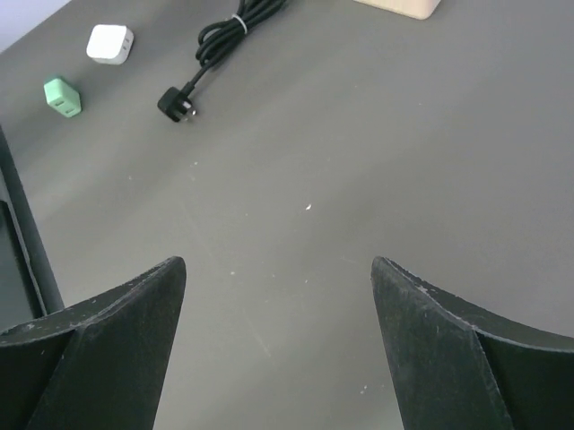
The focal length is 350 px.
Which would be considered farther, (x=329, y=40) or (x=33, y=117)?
(x=33, y=117)

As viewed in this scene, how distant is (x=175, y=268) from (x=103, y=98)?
18.81 inches

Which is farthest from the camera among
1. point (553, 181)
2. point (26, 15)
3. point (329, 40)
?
point (26, 15)

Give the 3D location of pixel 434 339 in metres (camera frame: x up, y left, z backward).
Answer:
(-0.032, -0.038, -0.090)

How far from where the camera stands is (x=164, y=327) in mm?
123

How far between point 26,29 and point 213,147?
0.481 metres

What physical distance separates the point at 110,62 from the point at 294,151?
13.15 inches

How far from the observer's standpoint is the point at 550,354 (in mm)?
51

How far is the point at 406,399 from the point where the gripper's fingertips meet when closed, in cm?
6.8

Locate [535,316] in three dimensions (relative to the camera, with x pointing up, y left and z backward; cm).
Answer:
(-8.5, -21.3, -29.7)

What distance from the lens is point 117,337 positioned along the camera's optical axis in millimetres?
88

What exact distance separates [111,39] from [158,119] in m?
0.164

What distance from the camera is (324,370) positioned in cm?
32.5

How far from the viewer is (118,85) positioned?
51.0cm

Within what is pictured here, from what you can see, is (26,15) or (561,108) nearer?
(561,108)

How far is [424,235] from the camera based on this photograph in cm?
34.1

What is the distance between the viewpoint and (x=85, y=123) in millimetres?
503

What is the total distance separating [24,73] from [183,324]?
520 mm

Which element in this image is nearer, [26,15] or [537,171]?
[537,171]

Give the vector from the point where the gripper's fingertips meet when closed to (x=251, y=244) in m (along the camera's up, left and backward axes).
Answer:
(-0.008, 0.035, -0.232)

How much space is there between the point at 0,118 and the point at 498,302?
72.8cm

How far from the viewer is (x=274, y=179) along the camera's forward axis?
39.9cm

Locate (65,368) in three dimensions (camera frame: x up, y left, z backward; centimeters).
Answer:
(-2.9, 4.3, -6.8)

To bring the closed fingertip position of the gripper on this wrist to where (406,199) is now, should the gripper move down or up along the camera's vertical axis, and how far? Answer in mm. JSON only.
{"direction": "up", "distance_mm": 39}

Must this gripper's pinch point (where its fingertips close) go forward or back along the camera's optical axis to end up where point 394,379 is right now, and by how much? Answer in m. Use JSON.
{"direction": "back", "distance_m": 0.027}

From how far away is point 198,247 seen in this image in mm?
396

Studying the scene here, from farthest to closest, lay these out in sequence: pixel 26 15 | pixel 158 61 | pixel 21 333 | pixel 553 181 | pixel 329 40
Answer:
pixel 26 15
pixel 158 61
pixel 329 40
pixel 553 181
pixel 21 333
